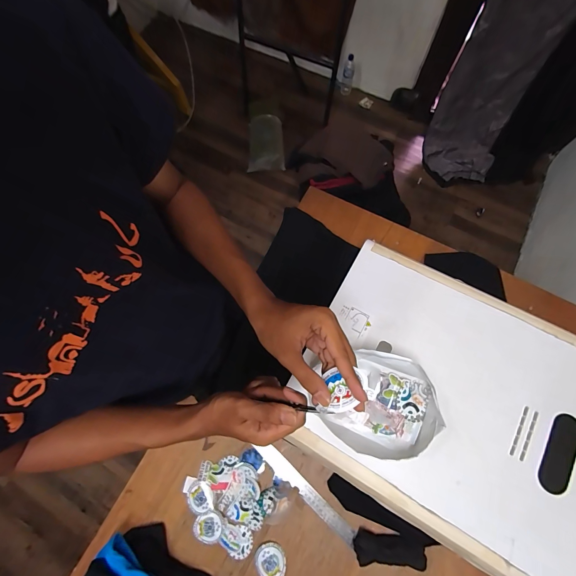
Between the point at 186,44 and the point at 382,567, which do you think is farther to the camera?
the point at 186,44

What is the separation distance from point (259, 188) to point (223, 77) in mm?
881

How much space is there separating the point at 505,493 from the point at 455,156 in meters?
1.835

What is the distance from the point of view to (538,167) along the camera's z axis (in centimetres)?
177.1

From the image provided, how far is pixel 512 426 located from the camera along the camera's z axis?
477mm

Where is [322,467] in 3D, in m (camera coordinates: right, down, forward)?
(0.073, 0.384, 0.632)

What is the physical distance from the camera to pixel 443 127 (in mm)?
1690

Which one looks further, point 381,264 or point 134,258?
point 381,264

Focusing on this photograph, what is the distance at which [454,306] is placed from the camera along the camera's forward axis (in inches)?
21.38

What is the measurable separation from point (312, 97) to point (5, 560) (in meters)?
2.797

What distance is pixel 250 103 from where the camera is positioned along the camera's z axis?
1855mm

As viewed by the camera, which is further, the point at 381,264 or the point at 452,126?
the point at 452,126

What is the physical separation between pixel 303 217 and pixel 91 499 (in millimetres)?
1565

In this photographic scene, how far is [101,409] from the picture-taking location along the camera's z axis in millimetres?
378

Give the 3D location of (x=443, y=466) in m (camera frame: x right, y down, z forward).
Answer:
(0.246, 0.282, 0.468)

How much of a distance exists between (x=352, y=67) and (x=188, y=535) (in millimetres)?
2288

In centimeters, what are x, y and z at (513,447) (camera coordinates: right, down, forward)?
(35.8, 25.4, 47.0)

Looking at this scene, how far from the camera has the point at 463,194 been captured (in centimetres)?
169.0

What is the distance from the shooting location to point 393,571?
0.559m

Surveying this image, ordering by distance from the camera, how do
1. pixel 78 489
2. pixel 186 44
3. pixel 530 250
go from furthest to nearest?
1. pixel 186 44
2. pixel 530 250
3. pixel 78 489

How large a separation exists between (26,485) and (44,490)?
0.278ft

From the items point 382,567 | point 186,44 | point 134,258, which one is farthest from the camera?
point 186,44

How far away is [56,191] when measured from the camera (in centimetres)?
46.0
